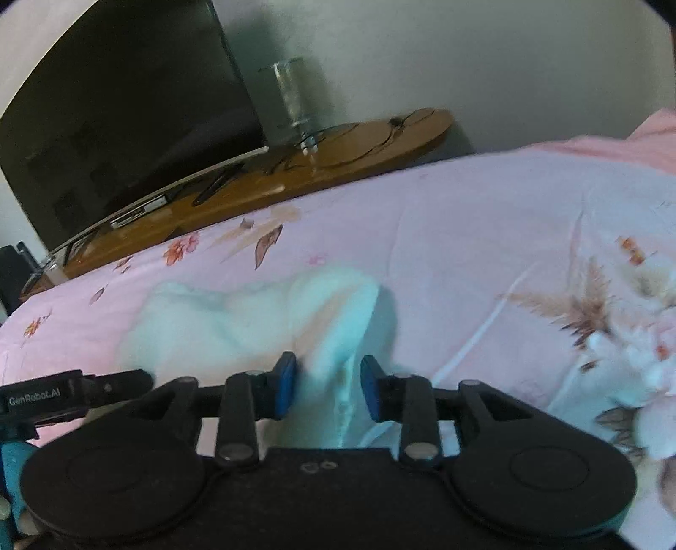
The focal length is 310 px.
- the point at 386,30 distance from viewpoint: 69.5 cm
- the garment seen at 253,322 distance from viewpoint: 19.9 cm
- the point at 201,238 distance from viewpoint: 38.4 cm
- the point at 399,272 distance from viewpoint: 23.3 cm
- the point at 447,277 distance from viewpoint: 21.5 cm
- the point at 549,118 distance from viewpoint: 78.5 cm
